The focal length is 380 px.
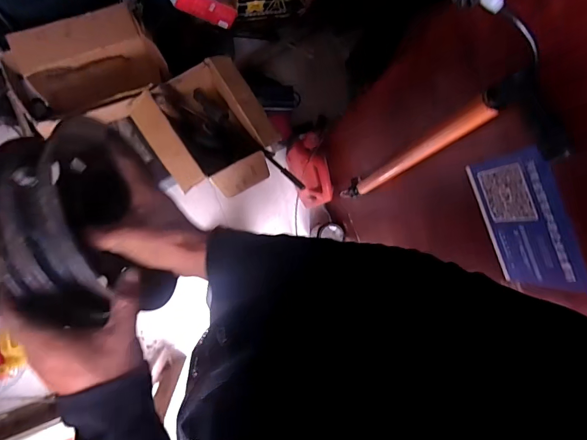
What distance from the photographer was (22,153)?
1.166 ft

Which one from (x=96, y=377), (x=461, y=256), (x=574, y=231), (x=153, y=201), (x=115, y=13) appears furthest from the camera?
(x=115, y=13)

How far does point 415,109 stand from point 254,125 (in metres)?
0.579

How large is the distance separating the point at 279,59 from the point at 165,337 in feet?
3.807

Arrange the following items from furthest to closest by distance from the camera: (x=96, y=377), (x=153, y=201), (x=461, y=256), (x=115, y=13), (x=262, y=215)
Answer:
(x=262, y=215), (x=115, y=13), (x=461, y=256), (x=153, y=201), (x=96, y=377)

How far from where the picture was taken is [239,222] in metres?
1.522

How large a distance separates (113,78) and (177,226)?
110.2 centimetres

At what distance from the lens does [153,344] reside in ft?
4.634

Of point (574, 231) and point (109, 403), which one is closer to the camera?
point (109, 403)

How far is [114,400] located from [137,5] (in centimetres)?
130.4

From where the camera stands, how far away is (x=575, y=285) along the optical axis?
501 millimetres

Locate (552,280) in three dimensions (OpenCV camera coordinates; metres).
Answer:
(0.367, 0.085, 0.538)

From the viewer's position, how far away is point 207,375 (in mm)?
523

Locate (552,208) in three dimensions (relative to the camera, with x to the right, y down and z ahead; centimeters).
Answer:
(33.5, -1.6, 49.1)

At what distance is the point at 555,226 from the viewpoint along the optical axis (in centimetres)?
49.5

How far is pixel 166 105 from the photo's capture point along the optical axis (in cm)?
109.3

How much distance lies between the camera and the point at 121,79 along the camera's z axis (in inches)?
49.33

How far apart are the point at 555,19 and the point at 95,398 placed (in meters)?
0.569

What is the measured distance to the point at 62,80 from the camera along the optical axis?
1.183m

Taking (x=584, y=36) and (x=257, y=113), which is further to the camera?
(x=257, y=113)

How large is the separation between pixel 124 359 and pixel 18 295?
4.31 inches

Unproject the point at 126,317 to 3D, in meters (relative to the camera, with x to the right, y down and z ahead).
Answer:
(-0.144, 0.084, 0.328)

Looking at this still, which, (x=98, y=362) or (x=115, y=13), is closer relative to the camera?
(x=98, y=362)
